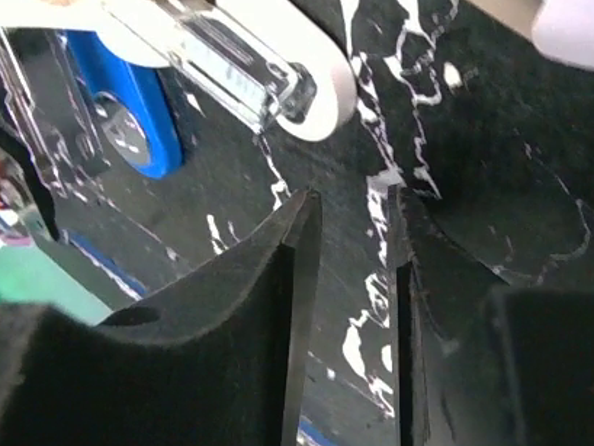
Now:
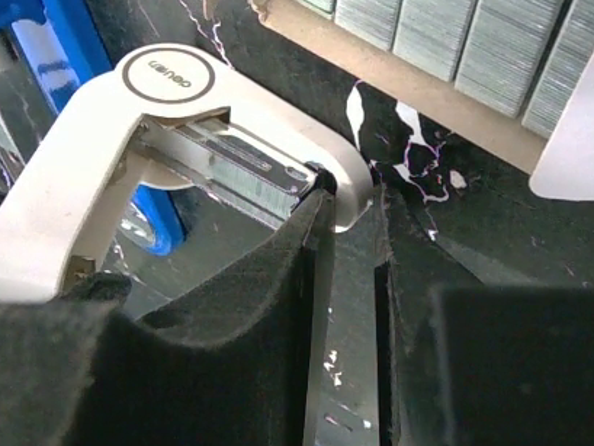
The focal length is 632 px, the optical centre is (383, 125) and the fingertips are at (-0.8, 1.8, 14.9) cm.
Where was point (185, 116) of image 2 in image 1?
out of view
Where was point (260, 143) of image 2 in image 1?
[244, 31]
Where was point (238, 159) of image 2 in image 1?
[219, 46]
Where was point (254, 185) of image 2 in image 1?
[233, 75]
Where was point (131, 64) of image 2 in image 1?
out of view
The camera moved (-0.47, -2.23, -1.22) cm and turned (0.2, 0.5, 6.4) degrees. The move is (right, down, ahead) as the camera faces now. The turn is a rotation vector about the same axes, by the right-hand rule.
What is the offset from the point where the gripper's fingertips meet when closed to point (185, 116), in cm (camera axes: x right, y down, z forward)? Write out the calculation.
Same point in image 1: out of view, so can't triangulate
Depth ~ 14.5 cm
Right of the camera = (x - centre x) * depth / focal length = (185 - 383) * 14.5 / 632 = -4.5 cm
Down from the camera = (y - centre y) * depth / focal length = (116 - 125) * 14.5 / 632 = -0.2 cm
From the fingertips = (right, down, depth) - fingertips = (-4.5, -0.2, 14.5) - (-0.8, 1.8, 14.9) = (-3.7, -2.0, -0.4) cm
Between the fingers? maybe
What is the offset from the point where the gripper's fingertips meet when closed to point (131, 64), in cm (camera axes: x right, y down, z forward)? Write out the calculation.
Same point in image 1: out of view, so can't triangulate
Depth ~ 15.1 cm
Right of the camera = (x - centre x) * depth / focal length = (131 - 383) * 15.1 / 632 = -6.0 cm
Down from the camera = (y - centre y) * depth / focal length = (64 - 125) * 15.1 / 632 = -1.5 cm
From the fingertips = (right, down, depth) - fingertips = (-6.0, -1.5, 15.1) - (-0.8, 1.8, 14.9) = (-5.2, -3.3, 0.2) cm
Between the fingers? no
